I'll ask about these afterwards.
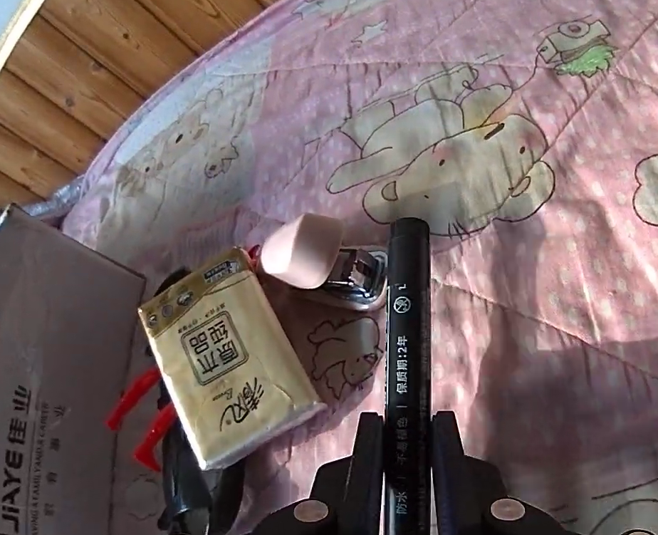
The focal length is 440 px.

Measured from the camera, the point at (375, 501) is 8.2 cm away.
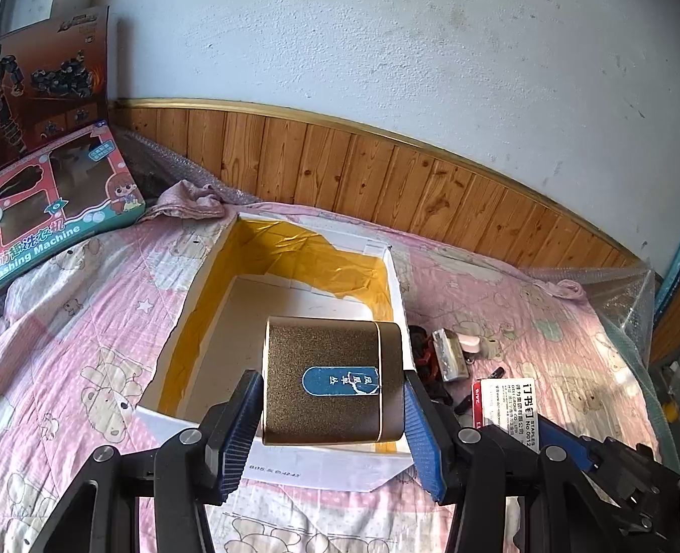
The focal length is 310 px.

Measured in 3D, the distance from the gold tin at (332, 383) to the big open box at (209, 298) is 30.8 cm.
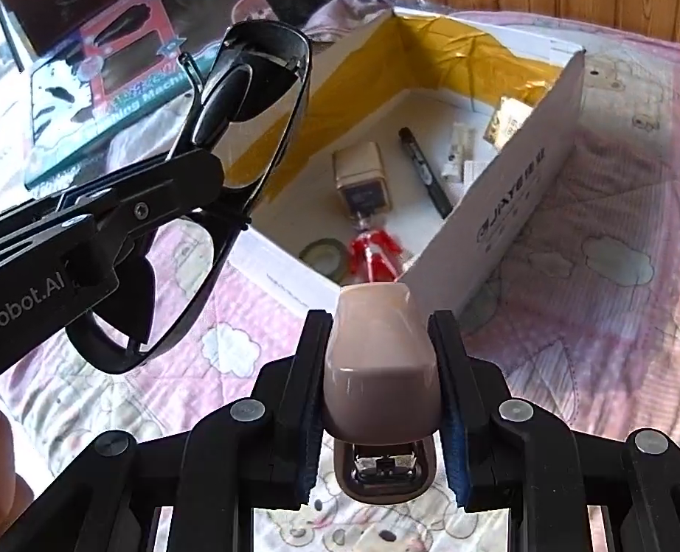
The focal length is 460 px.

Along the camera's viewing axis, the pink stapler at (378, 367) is 8.9 cm out.
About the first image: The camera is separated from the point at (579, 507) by 9.8 cm.
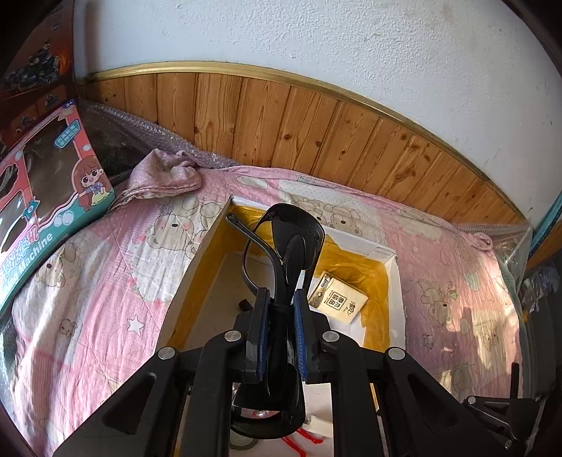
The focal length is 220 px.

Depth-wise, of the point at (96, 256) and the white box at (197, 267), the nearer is the white box at (197, 267).
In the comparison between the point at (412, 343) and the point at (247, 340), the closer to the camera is the point at (247, 340).
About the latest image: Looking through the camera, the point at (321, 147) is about 42.7 cm away.
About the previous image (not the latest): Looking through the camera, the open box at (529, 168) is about 32.1 cm away.
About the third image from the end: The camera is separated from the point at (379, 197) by 67.3 cm.
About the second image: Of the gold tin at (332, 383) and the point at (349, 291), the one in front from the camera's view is the gold tin at (332, 383).
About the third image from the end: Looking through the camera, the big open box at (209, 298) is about 36.2 cm away.
